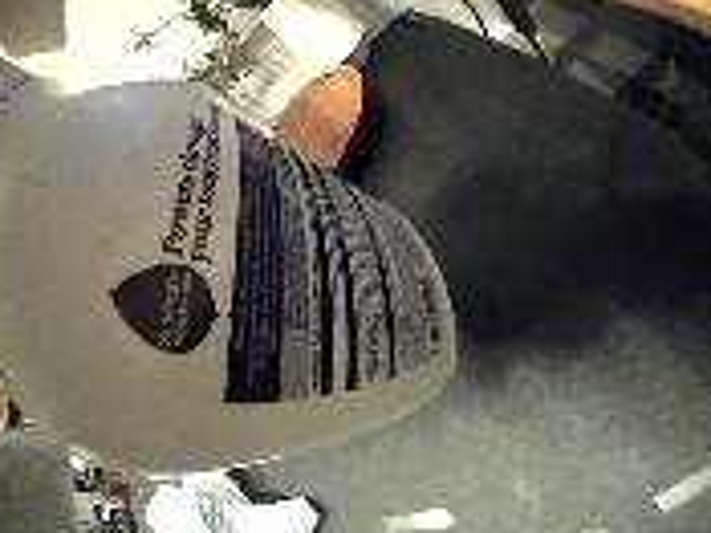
Tell me the distance between pixel [383, 99] and pixel [595, 412]. Use meters. Leave out the unit.

0.351

Please estimate how far pixel [237, 46] lies from pixel [205, 2]. Use meters. Leave out the unit.

0.112

How far into the scene is pixel [351, 469], counting from the camera, in meters? Leave out the unit.

0.202

